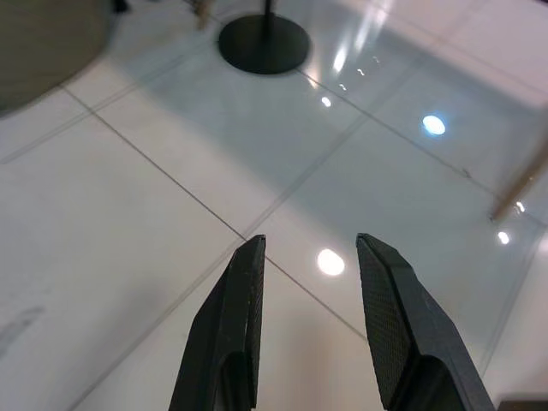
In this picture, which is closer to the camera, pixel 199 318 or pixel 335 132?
pixel 199 318

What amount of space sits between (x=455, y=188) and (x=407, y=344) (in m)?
0.98

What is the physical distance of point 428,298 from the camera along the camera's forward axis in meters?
0.08

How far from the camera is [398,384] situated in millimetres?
73

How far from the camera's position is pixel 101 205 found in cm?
82.5

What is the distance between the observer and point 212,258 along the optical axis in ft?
2.52

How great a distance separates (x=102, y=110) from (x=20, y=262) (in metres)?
0.44

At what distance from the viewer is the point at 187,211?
32.16 inches

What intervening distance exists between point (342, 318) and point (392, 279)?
696mm

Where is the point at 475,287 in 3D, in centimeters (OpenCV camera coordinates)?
(46.2, 20.0, 79.6)

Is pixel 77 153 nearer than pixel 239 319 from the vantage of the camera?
No

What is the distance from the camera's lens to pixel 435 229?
0.85 meters

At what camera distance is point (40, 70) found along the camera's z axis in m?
0.93

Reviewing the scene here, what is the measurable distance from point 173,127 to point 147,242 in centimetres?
32.5

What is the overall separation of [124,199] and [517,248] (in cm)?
96.9

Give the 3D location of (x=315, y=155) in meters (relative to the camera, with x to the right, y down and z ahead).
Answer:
(0.110, -0.120, 0.929)

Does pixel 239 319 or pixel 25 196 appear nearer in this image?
pixel 239 319

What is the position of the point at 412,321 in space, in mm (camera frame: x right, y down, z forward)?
(28, 24, 70)

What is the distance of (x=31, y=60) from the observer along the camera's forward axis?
90.0cm

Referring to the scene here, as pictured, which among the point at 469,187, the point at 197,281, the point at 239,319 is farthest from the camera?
the point at 469,187

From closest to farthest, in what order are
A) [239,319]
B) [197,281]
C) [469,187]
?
[239,319] → [197,281] → [469,187]

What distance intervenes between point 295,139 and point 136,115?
43.9 centimetres

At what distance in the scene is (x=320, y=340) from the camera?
697mm
